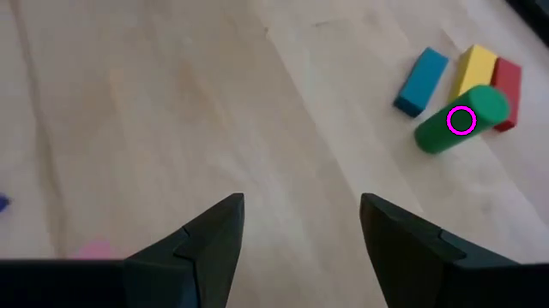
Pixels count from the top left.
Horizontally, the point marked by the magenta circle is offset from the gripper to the right.
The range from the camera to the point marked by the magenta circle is 19 cm.
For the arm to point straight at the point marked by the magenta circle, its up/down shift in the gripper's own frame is 1 cm up.
